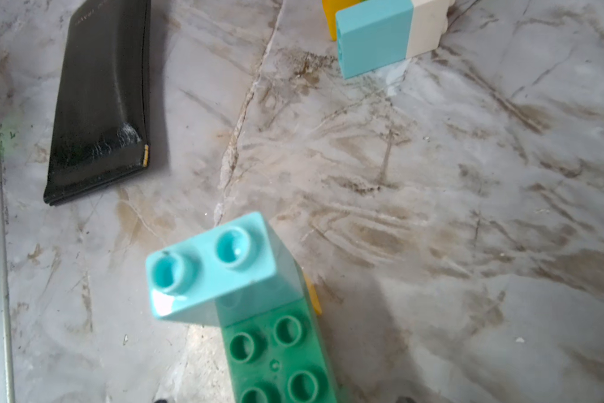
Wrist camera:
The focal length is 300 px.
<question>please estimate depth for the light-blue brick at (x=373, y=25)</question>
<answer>16.1 centimeters</answer>
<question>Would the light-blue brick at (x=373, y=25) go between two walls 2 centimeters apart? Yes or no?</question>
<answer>no</answer>
